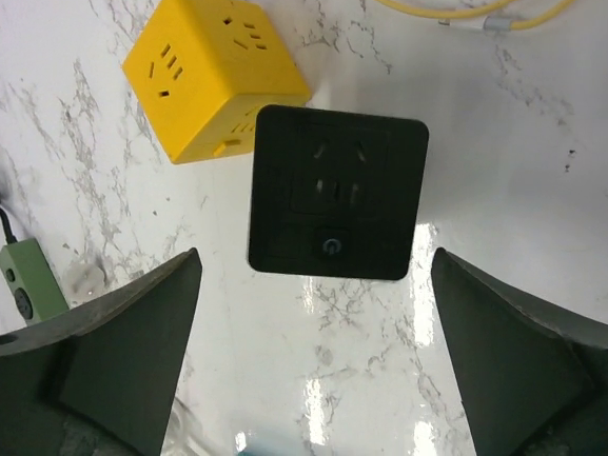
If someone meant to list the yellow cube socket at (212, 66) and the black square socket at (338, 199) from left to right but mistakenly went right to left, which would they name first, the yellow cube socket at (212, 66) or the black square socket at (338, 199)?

the black square socket

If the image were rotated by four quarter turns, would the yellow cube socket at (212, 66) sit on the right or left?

left

